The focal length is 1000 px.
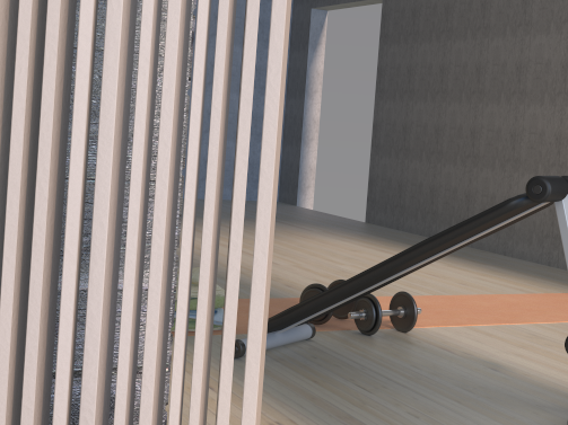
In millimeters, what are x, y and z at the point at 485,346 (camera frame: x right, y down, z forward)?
(822, 549, 4073)

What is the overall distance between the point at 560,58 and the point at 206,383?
6.14 meters

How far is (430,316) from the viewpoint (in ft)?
15.3

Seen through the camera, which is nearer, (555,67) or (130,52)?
(130,52)

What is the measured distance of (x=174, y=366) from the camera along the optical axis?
107cm

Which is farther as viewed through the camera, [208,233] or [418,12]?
[418,12]

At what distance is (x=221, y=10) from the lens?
3.44 feet

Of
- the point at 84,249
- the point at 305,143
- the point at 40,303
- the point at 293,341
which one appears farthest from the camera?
the point at 305,143

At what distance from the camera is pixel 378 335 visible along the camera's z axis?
13.7ft

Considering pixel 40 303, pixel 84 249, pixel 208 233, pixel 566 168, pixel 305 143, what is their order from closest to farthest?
1. pixel 40 303
2. pixel 208 233
3. pixel 84 249
4. pixel 566 168
5. pixel 305 143

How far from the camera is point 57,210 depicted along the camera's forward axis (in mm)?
1030

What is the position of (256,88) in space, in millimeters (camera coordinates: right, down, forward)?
(-285, -1316, 10603)

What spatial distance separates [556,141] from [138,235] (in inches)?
242

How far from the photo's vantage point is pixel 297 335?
3.87m

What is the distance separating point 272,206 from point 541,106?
243 inches

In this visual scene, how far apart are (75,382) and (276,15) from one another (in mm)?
737

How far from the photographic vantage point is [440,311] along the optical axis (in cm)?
480

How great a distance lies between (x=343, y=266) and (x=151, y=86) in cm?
514

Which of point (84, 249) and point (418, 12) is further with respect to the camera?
point (418, 12)

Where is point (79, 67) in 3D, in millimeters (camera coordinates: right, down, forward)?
(-199, -143, 991)

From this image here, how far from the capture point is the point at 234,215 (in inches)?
42.6

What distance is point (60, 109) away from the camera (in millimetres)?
1009

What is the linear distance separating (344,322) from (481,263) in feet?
8.66
